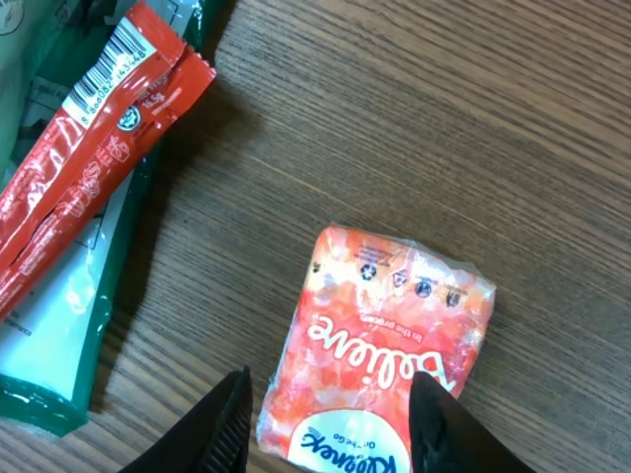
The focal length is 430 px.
Question: Compute the depth of the spot at pixel 510,414 in camera coordinates.
Answer: 143 mm

Question: what is distance of the spot at pixel 483,20 to the camera
Answer: 138 mm

Question: Is the distance from the camera to the spot at pixel 67,343 greater than the distance to the spot at pixel 393,287? Return a boolean.
Answer: true

Question: What distance is the spot at pixel 604,351 from the camera at?
Answer: 138 mm

Question: Straight-line distance, the spot at pixel 604,351 to the spot at pixel 67,343?
Answer: 184 mm

Question: The spot at pixel 510,414 is how far from the spot at pixel 82,50?
Answer: 191 mm

Question: What's the as-the-crow-flies distance from the spot at pixel 41,251 to the spot at pixel 483,20?
Answer: 162 mm

Question: Tell me the distance from the viewpoint to the spot at pixel 82,50.
Answer: 145 mm

